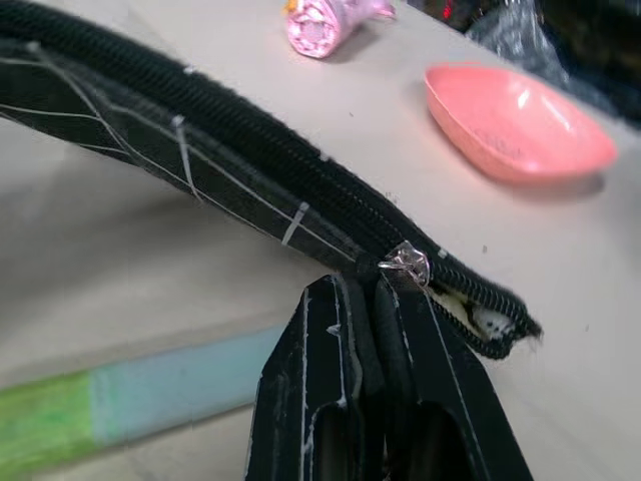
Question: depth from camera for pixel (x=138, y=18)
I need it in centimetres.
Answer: 34.3 centimeters

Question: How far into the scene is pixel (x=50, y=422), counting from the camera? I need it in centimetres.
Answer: 12.2 centimeters

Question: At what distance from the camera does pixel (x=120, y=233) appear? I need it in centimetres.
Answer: 18.6 centimeters

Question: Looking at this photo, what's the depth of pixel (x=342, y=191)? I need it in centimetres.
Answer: 9.2 centimeters

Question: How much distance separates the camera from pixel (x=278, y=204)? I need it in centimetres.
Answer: 9.8 centimeters

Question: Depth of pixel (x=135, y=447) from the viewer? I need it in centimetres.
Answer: 13.1 centimeters

